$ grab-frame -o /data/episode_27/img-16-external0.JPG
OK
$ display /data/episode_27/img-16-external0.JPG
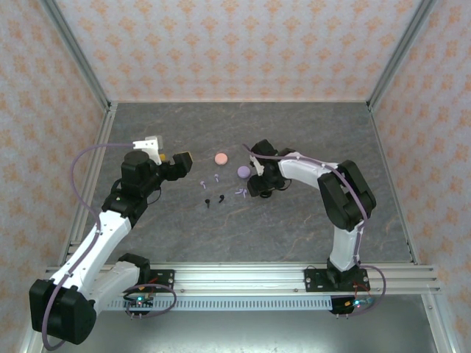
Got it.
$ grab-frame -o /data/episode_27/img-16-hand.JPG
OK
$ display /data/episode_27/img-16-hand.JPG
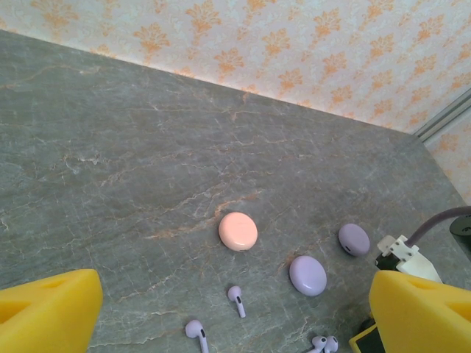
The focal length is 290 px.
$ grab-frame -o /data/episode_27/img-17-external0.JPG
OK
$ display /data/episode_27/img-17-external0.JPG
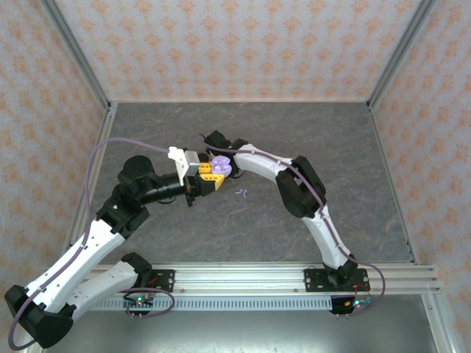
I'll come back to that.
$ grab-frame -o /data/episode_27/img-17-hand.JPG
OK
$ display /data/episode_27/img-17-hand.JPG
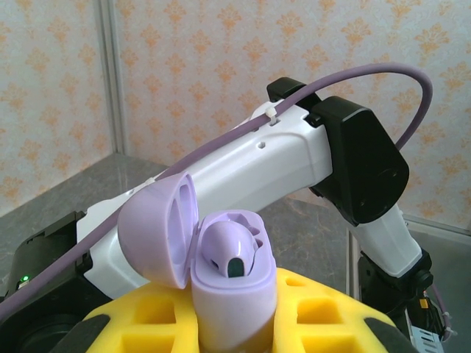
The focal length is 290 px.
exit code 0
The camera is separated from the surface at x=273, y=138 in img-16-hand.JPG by 52.0 centimeters.
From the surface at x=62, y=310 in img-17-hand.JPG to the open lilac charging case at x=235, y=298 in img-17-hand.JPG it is 15.9 centimeters.
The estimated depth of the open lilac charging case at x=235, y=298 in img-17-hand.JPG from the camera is 5.8 centimeters.
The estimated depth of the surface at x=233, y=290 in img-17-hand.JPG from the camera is 5.8 centimeters.
